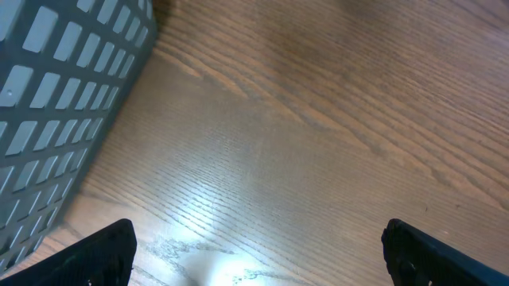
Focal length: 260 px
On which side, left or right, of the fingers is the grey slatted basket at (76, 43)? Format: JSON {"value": "left"}
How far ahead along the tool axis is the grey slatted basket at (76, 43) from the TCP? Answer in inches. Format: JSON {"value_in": 4.7}
